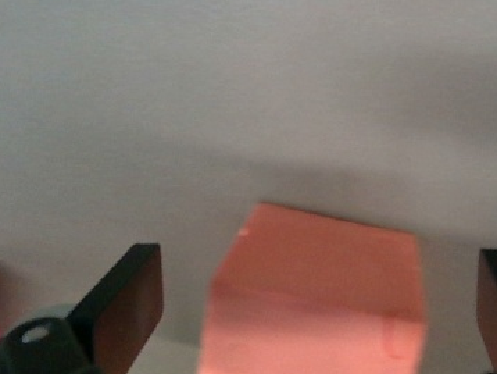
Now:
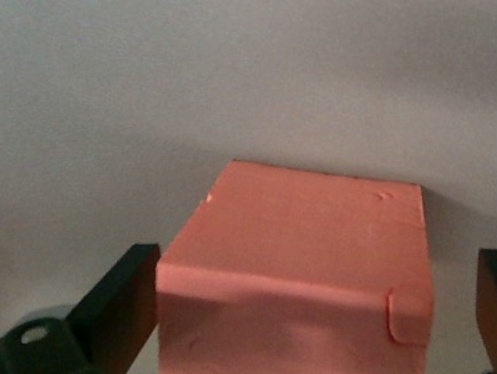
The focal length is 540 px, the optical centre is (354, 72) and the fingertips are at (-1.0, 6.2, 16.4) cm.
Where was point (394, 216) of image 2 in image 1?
[396, 256]
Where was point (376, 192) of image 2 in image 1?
[381, 237]
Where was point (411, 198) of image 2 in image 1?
[411, 243]
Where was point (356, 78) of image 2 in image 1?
[372, 128]
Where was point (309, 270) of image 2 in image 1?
[323, 293]
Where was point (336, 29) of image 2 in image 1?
[355, 85]
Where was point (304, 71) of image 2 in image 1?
[326, 122]
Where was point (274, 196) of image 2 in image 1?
[296, 234]
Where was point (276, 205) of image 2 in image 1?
[298, 241]
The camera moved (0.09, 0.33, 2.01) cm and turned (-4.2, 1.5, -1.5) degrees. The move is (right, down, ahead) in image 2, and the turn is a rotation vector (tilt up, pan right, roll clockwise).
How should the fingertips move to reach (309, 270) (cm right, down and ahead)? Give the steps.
Same point in image 1: (323, 293)
Lens distortion: too large to triangulate
Depth: about 12.1 cm
Right of the camera = (x - centre x) * depth / focal length = (309 - 354) * 12.1 / 540 = -1.0 cm
Down from the camera = (y - centre y) * depth / focal length = (270 - 72) * 12.1 / 540 = 4.4 cm
From the fingertips = (right, down, depth) - fingertips = (-1.0, 4.4, 12.1) - (-1.0, 6.2, 16.4) = (0.0, -1.8, -4.3) cm
Between the fingers? no
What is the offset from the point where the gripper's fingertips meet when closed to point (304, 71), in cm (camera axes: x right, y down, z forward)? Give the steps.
Same point in image 1: (326, 122)
Lens distortion: small
Without the rotation = (326, 122) rotated by (4.2, -1.5, 1.5) degrees = (311, 81)
Shift in y = 81 - 71 = 10 px
Pixels from centre = 81 - 72 = 9 px
Depth = (focal length * move down - pixels from centre * move ahead) / shift = (540 * 0.33 - 9 * 2.01) / 10 = (178.2 - 18.09) / 10 = 160.11 / 10 = 16.0 cm
Right of the camera = (x - centre x) * depth / focal length = (304 - 354) * 16.0 / 540 = -1.5 cm
Down from the camera = (y - centre y) * depth / focal length = (71 - 72) * 16.0 / 540 = 0.0 cm
From the fingertips = (right, down, depth) - fingertips = (-1.5, 0.0, 16.0) - (-1.0, 6.2, 16.4) = (-0.5, -6.2, -0.4) cm
Between the fingers? no
